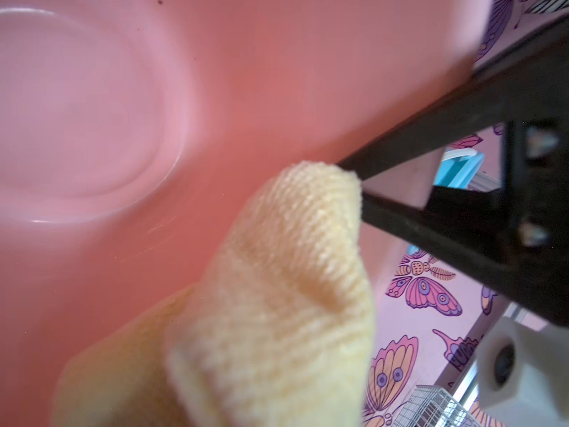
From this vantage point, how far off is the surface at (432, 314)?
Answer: roughly 0.564 meters
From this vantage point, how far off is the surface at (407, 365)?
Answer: roughly 0.527 meters
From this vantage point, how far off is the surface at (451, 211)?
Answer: roughly 0.089 meters
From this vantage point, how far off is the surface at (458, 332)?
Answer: roughly 0.538 meters
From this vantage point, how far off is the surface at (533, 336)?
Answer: roughly 0.098 meters
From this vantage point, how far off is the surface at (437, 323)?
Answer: roughly 0.554 meters
